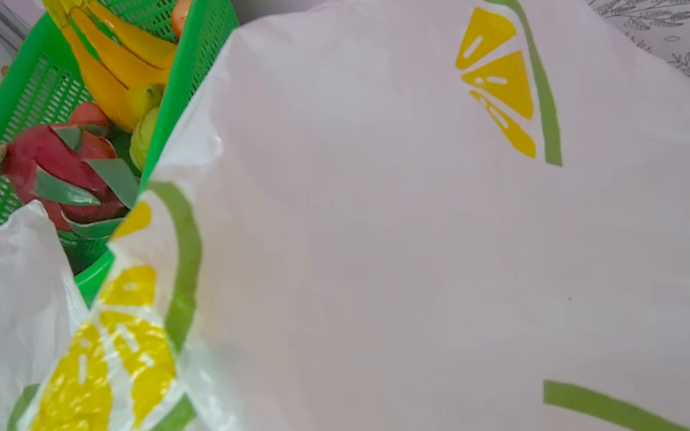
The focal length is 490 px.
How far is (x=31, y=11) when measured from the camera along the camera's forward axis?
0.693 m

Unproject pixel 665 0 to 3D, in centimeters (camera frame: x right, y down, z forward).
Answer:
(21.7, -13.3, 34.9)

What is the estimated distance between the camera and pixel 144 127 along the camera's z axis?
42.8cm

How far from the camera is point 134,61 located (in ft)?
1.798

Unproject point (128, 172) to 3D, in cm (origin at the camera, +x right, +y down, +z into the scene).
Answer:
(-18.6, -3.2, 42.7)

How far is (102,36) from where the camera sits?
0.551 m

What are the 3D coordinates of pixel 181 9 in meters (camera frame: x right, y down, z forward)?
(-0.161, -0.185, 0.511)

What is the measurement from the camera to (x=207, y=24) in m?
0.435

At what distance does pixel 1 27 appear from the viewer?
0.707 meters

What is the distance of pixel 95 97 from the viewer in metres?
0.546

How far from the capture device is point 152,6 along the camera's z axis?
572mm

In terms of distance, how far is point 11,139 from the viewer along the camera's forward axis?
1.656 feet
